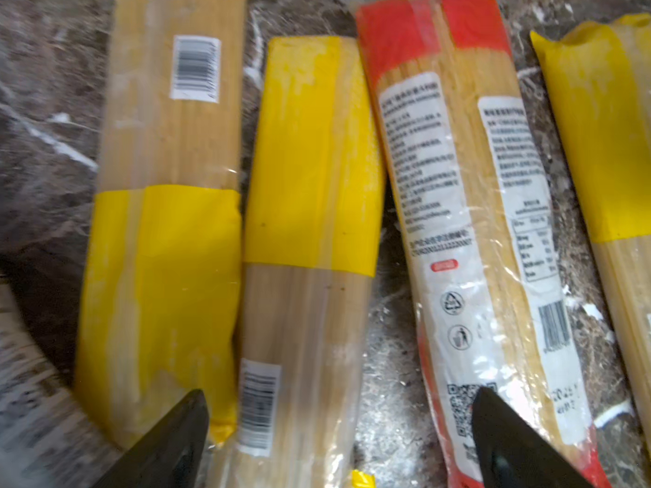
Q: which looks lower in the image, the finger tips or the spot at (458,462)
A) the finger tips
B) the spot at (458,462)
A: B
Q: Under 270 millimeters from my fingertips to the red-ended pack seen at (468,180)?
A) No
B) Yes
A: B
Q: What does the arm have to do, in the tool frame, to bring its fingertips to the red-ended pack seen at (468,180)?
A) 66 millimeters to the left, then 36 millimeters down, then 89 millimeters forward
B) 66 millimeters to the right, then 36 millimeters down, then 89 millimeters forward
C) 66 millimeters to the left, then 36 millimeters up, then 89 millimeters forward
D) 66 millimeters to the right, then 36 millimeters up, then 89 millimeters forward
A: D
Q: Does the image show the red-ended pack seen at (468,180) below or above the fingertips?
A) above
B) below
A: A
